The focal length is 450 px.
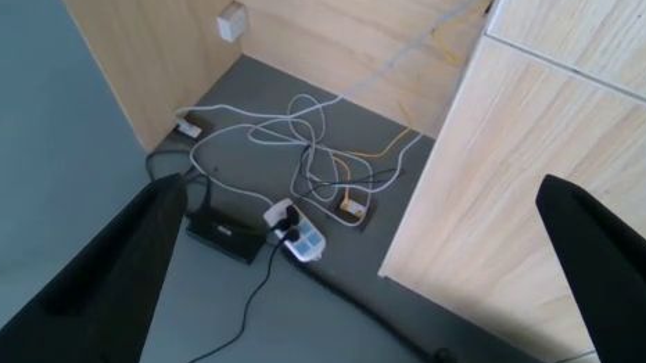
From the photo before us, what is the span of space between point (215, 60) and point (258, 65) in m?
0.136

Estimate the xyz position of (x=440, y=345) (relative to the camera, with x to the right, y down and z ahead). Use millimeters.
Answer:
(270, 380, 1052)

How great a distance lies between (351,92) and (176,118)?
0.485 m

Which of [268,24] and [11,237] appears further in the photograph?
[268,24]

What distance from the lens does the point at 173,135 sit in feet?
4.204

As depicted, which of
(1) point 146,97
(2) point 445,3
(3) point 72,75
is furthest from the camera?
(3) point 72,75

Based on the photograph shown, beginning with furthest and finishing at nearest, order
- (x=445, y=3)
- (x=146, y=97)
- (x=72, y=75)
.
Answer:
(x=72, y=75)
(x=146, y=97)
(x=445, y=3)

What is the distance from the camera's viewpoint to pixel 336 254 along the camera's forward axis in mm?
1145

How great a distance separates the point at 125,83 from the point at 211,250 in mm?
431

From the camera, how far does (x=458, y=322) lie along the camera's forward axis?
3.526ft

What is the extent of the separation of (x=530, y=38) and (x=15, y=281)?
3.778 feet

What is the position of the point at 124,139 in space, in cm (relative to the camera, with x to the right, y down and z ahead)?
(-53.9, -11.3, 128.0)

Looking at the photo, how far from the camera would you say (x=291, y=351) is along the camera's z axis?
102.8 cm

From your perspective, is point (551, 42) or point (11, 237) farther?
point (11, 237)

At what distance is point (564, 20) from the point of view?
43.3 cm

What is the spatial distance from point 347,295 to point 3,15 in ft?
4.721

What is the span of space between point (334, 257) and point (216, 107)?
1.773ft

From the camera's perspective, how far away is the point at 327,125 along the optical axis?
131.0cm

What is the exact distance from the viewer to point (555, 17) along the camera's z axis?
0.435 metres

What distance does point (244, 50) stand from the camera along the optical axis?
141.6 cm

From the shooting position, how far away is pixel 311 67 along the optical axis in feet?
4.356

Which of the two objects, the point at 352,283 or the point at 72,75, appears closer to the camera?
the point at 352,283

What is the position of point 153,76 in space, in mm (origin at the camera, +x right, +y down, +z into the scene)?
(-408, -250, 1141)
